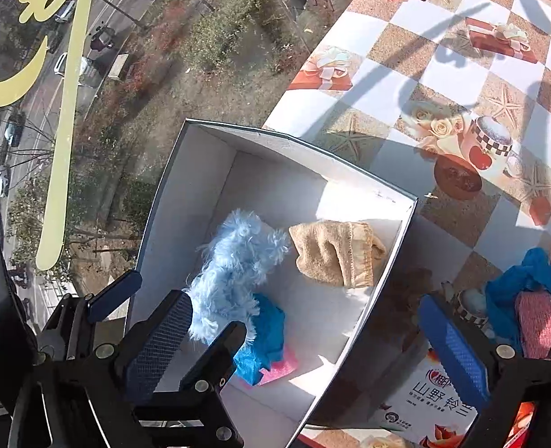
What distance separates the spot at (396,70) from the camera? 245 millimetres
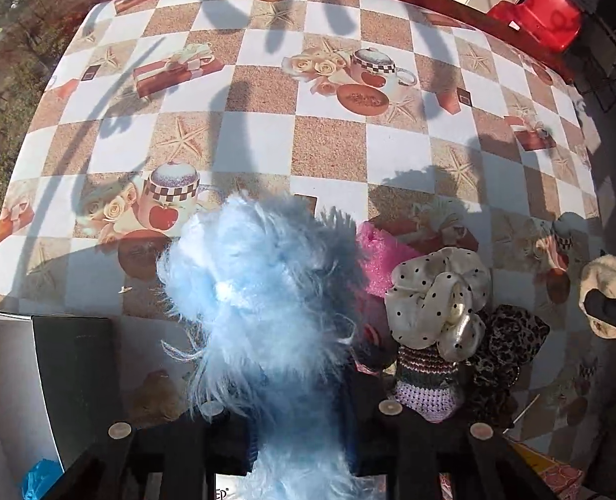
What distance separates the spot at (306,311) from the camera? 82 millimetres
